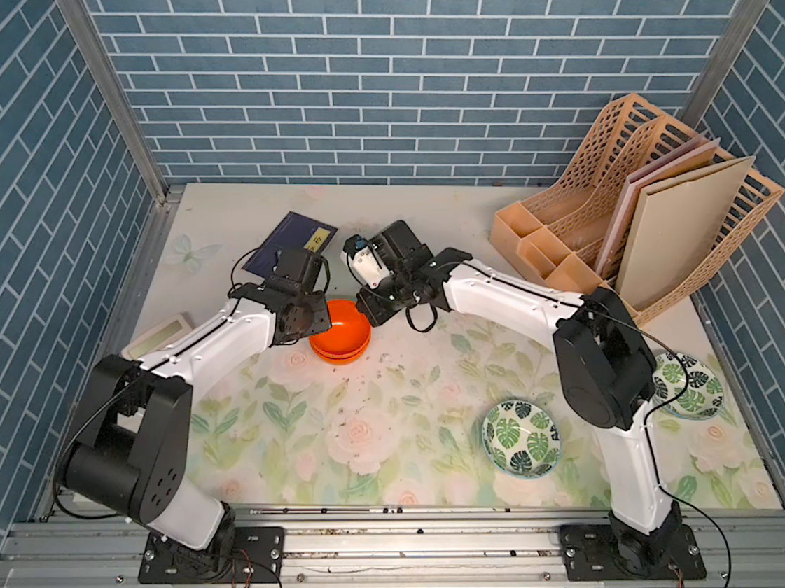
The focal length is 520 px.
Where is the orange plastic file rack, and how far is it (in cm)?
(558, 232), 110.2 cm
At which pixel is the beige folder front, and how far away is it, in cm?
(678, 220), 96.5 cm
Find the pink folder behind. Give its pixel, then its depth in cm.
(610, 257), 94.0 cm
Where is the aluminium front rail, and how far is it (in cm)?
(33, 558), 76.1 cm
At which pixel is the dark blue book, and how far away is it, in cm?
(294, 230), 114.4 cm
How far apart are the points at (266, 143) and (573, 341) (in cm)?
85.5
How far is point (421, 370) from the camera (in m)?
0.941
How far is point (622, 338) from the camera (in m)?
0.555
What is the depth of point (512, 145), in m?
1.182
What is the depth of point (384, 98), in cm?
107.7
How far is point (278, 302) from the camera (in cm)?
65.3
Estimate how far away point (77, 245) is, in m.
0.947
